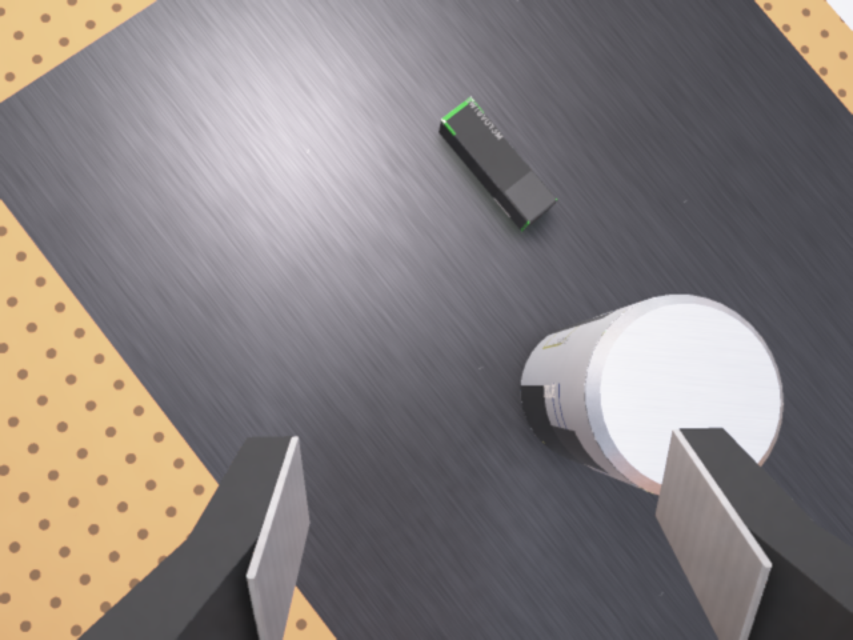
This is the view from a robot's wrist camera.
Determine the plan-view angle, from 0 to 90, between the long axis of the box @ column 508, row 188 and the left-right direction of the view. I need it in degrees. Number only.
51
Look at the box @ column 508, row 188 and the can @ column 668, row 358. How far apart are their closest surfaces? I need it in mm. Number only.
58
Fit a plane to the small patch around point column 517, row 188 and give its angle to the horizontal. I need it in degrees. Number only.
0
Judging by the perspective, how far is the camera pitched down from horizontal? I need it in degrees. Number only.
82
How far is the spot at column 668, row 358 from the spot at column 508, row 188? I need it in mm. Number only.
136
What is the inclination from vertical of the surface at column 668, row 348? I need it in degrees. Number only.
90
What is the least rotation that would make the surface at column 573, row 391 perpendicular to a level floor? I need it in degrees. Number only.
0
